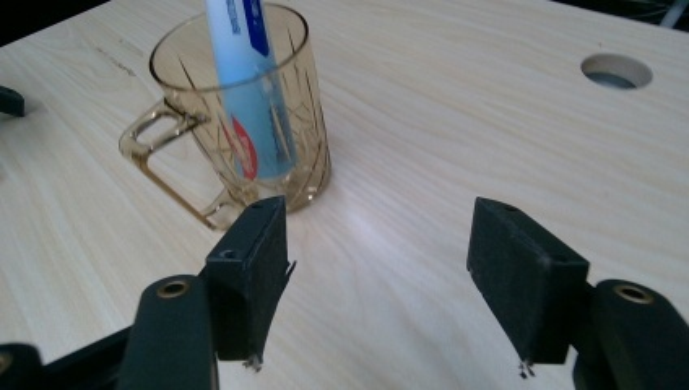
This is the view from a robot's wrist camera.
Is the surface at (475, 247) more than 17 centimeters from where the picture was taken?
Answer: No.
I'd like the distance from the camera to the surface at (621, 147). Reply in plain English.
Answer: Measured from the camera, the surface at (621, 147) is 23.2 centimeters away.
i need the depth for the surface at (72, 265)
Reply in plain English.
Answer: The surface at (72, 265) appears at a camera distance of 22.3 centimeters.
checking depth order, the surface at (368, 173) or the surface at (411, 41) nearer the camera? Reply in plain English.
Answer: Of the surface at (368, 173) and the surface at (411, 41), the one in front from the camera's view is the surface at (368, 173).
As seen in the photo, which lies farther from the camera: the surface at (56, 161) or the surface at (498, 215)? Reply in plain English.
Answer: Of the surface at (56, 161) and the surface at (498, 215), the one with the larger depth is the surface at (56, 161).
